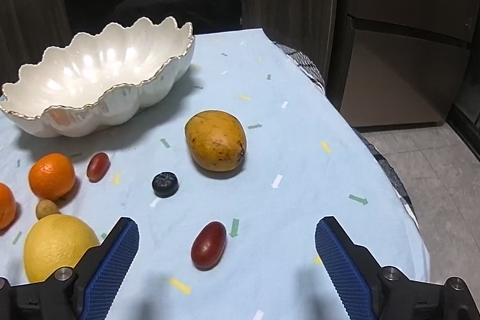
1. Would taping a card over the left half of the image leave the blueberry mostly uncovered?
no
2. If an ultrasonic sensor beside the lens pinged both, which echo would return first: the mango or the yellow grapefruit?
the yellow grapefruit
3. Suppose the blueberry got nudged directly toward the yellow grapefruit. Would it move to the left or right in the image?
left
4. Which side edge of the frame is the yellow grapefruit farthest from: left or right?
right
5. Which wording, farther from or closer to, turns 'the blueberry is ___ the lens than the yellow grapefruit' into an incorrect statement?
closer to
